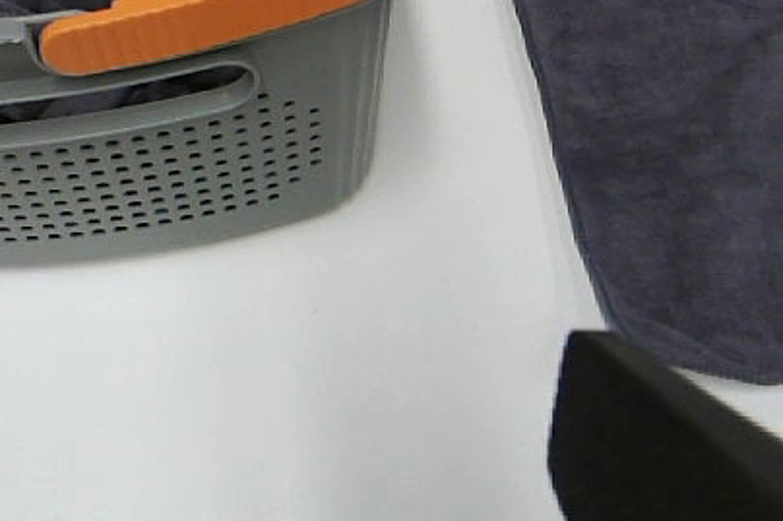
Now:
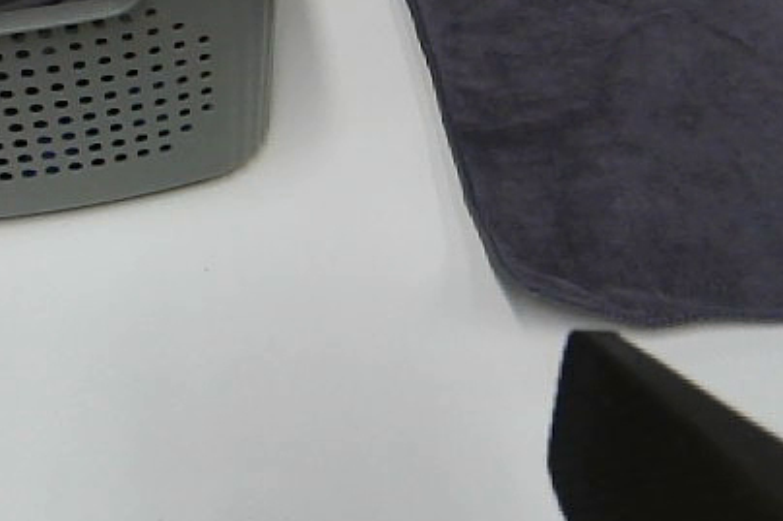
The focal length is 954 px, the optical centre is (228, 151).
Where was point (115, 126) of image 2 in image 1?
[225, 185]
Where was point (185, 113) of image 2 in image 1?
[293, 168]
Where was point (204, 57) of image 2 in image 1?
[314, 124]
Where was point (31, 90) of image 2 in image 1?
[146, 164]
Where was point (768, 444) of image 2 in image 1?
on the gripper
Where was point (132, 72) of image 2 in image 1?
[243, 143]
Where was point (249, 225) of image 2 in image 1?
[355, 263]
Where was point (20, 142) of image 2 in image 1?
[134, 203]
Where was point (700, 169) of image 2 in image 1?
out of view
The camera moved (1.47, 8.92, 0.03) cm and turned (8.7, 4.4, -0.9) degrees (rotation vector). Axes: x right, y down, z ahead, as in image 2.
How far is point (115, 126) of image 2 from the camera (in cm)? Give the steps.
In image 1: (225, 185)
Lens distortion: small
Corrected for the turn = (225, 185) rotated by (-8.7, -4.4, 0.9) degrees = (149, 332)
Parallax in y = 332 - 126 = 206 px
Pixels from centre = 332 - 151 = 181 px
Depth = (focal length * move down - pixels from centre * move ahead) / parallax = (954 * 8.92 - 181 * 0.03) / 206 = (8509.68 - 5.43) / 206 = 8504.25 / 206 = 41.3 cm
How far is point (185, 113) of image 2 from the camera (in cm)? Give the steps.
In image 1: (293, 168)
Lens distortion: small
Corrected for the turn = (293, 168) rotated by (-8.7, -4.4, 0.9) degrees = (218, 315)
Parallax in y = 315 - 113 = 202 px
Pixels from centre = 315 - 151 = 164 px
Depth = (focal length * move down - pixels from centre * move ahead) / parallax = (954 * 8.92 - 164 * 0.03) / 202 = (8509.68 - 4.92) / 202 = 8504.76 / 202 = 42.1 cm
